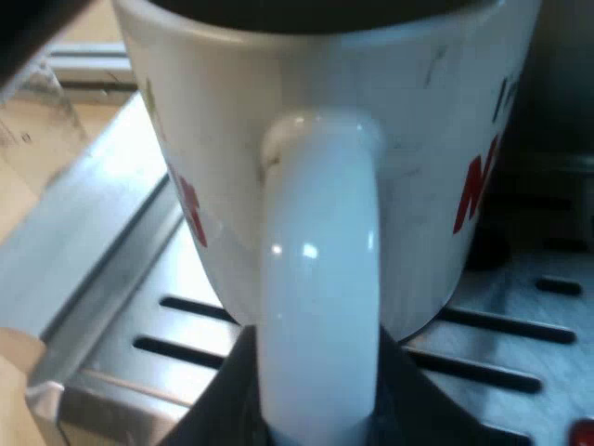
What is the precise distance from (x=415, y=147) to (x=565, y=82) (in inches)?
3.63

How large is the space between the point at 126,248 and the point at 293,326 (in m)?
0.152

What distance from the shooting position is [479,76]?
0.309 ft

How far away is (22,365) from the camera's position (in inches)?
9.28

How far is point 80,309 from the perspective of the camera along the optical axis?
19.4cm

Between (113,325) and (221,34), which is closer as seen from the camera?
(221,34)

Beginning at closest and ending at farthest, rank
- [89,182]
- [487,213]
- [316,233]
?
1. [316,233]
2. [487,213]
3. [89,182]

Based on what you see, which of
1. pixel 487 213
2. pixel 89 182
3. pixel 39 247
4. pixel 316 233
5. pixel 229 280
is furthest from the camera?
pixel 89 182

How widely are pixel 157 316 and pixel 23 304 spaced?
2.29 inches

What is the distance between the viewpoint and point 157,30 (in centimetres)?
8.8

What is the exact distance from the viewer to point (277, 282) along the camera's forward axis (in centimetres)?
7.2

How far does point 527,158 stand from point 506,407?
0.282 feet

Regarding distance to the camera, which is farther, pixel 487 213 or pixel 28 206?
pixel 28 206

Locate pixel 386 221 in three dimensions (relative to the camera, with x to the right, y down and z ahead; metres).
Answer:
(0.016, -0.002, 0.111)

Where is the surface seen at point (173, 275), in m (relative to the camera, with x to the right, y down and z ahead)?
(-0.044, 0.014, 0.188)

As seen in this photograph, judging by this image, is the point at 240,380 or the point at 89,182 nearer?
the point at 240,380

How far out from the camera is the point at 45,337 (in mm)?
192

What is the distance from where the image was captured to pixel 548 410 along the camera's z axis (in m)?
0.136

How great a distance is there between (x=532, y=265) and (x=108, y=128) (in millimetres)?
198

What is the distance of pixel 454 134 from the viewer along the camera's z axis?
0.329ft

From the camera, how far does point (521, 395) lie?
139 mm

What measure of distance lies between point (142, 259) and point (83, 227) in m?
0.040

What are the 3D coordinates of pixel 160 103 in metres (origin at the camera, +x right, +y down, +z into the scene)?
(-0.026, -0.023, 0.102)
